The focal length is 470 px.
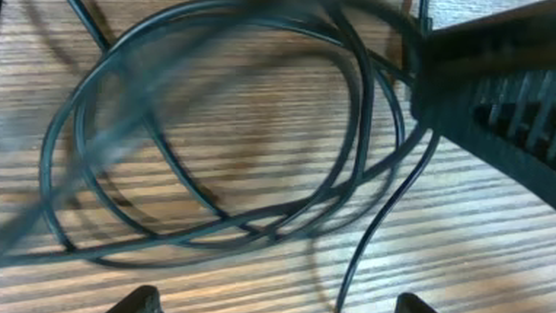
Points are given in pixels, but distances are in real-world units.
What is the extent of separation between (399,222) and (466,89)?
133 millimetres

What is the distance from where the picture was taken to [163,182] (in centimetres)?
18.1

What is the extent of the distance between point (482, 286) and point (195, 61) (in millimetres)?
215

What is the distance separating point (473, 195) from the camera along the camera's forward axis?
0.797 ft

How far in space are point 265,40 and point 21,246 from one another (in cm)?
11.6

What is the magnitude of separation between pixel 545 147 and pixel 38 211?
0.161m

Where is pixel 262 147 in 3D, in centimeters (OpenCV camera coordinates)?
(-0.6, -0.4, 18.9)

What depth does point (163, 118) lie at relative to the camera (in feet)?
0.561

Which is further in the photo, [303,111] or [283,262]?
[283,262]

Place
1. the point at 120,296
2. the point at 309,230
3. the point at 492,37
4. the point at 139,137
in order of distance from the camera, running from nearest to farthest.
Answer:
the point at 492,37 < the point at 139,137 < the point at 120,296 < the point at 309,230

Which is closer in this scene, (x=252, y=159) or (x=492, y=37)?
(x=492, y=37)

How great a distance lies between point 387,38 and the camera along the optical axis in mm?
189

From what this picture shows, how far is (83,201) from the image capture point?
17.3cm

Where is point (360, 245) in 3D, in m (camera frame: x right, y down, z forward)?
(0.040, 0.043, 0.229)

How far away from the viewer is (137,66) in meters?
0.160

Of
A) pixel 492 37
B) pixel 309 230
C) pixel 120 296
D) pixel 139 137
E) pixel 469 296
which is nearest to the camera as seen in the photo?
pixel 492 37

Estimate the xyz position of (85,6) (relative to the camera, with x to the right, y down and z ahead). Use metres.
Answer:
(-0.061, -0.047, 0.147)

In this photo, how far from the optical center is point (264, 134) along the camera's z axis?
0.187 m

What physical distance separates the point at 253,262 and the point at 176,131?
0.237 ft

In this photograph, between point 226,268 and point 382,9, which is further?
point 226,268

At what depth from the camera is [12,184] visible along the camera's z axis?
0.162 metres

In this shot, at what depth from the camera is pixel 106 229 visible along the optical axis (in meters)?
0.181

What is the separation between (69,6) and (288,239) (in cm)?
12.8
